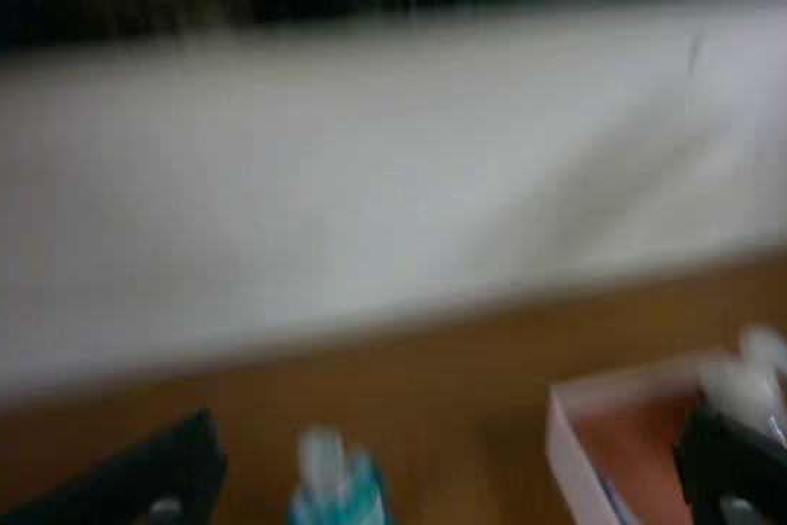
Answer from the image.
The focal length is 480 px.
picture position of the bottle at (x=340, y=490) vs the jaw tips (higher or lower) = Lower.
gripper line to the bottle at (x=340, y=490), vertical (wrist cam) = 22.1 centimeters down.
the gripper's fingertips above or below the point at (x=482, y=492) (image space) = Above.
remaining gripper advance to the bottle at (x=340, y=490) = 16.0 centimeters.
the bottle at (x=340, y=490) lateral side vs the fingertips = Left.
